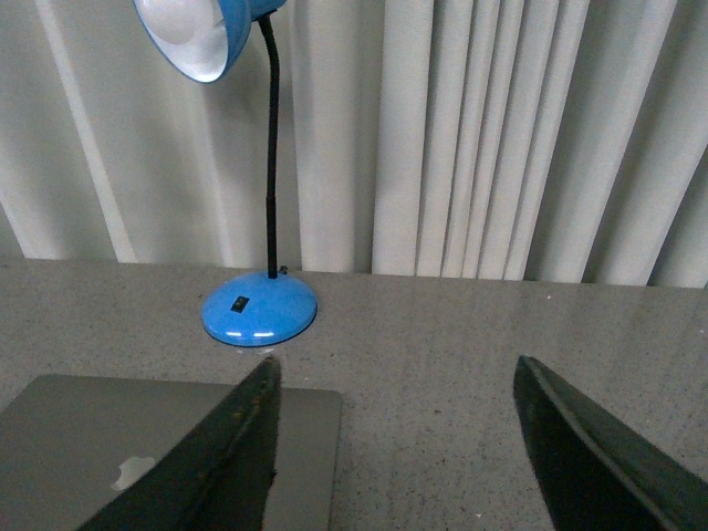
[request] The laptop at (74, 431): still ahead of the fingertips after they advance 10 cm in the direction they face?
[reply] yes
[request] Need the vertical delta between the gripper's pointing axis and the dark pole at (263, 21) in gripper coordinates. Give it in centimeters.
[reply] 6.7 up
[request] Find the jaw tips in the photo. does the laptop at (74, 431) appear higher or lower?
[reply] lower
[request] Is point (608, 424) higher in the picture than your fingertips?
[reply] no
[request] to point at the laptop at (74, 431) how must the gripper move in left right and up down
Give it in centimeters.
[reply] 25.7 to the left, 24.8 down
